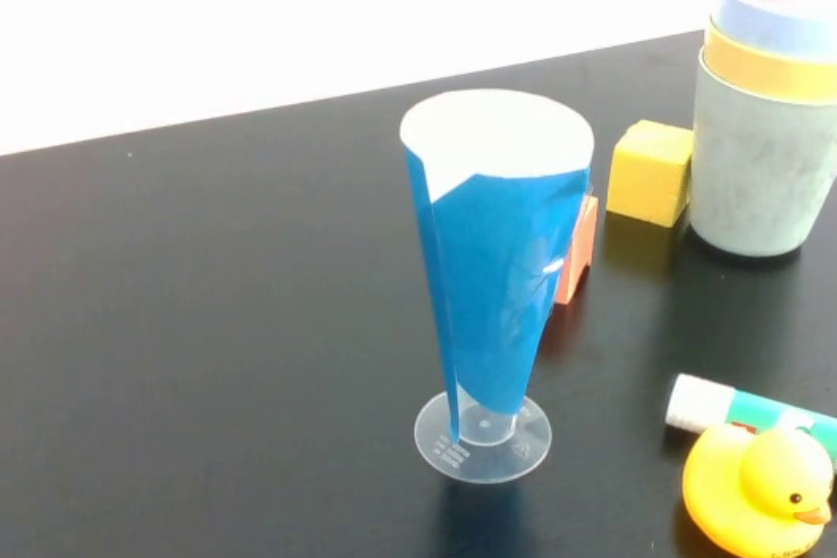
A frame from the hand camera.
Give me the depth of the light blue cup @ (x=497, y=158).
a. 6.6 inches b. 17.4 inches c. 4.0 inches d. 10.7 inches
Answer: d
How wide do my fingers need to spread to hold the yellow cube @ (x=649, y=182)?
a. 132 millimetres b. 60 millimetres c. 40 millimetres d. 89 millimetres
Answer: c
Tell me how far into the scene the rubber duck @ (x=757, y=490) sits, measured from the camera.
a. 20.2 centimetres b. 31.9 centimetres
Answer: b
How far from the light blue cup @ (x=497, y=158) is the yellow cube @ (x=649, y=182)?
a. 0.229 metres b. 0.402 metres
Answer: a
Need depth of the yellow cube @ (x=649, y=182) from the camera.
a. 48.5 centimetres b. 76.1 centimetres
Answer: a
